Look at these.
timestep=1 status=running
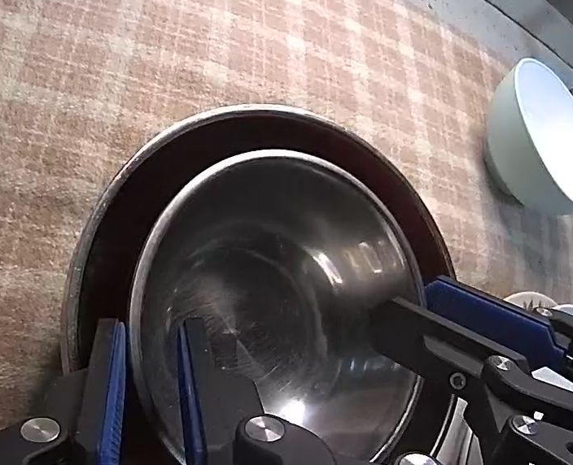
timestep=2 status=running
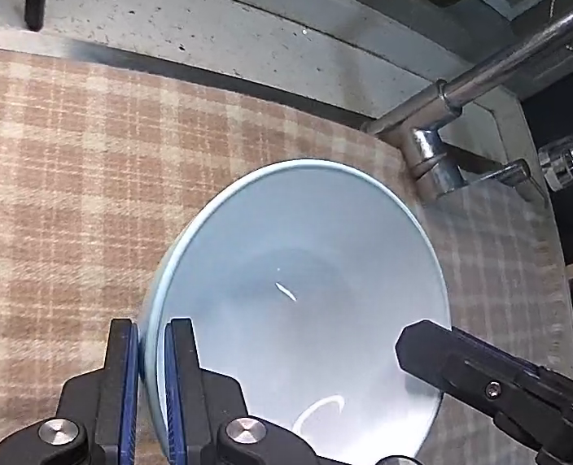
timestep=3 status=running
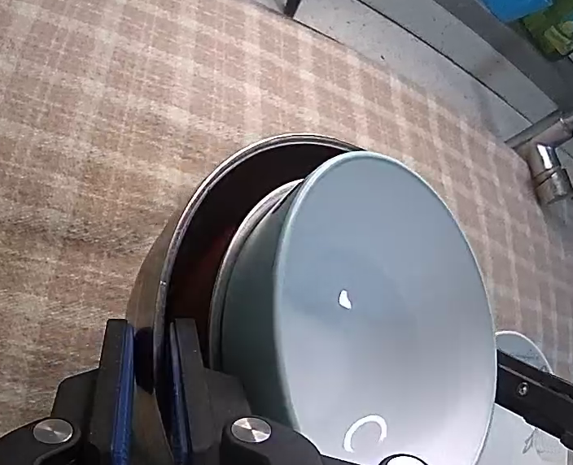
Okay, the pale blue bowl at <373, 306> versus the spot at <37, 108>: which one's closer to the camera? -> the pale blue bowl at <373, 306>
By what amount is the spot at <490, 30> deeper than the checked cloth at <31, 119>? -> 34.8 cm
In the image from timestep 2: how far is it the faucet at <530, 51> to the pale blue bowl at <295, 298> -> 29.2 cm
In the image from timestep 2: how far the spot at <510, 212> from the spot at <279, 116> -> 36.4 cm
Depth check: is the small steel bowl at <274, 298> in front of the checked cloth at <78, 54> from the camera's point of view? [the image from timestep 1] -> yes
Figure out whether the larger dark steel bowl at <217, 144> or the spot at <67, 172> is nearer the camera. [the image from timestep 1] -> the larger dark steel bowl at <217, 144>
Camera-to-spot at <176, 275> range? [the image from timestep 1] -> 14.6 cm
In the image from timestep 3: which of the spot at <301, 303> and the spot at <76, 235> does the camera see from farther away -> the spot at <76, 235>
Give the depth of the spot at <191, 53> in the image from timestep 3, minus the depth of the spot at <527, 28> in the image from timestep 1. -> -26.4 cm
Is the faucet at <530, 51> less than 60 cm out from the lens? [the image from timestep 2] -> yes
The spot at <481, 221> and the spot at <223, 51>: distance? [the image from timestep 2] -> 32.2 cm
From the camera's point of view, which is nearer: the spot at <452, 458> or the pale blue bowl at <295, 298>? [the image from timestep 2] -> the pale blue bowl at <295, 298>
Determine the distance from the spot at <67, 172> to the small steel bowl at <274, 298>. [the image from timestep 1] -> 9.8 cm
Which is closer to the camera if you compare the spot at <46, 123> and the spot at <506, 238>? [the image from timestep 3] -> the spot at <46, 123>
